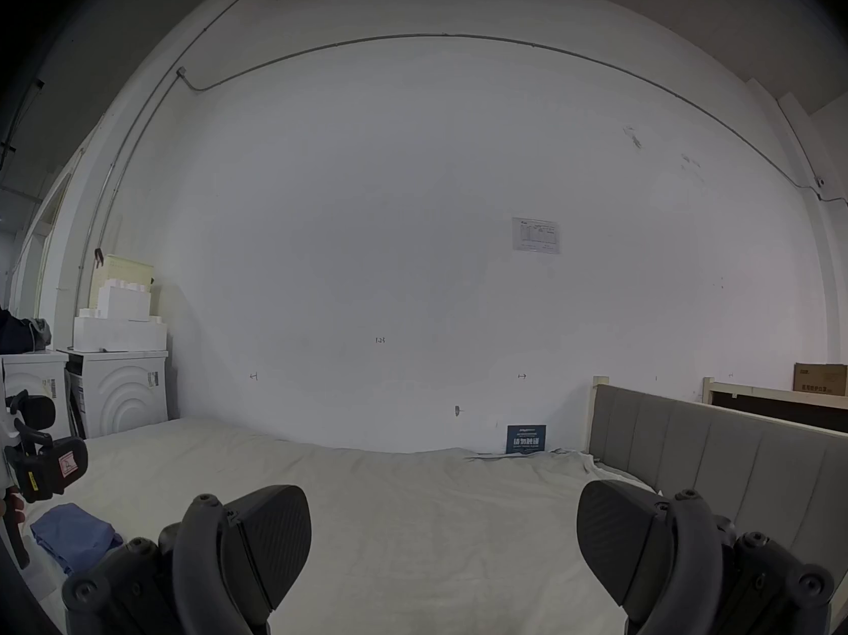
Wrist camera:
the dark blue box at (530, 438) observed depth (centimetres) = 120
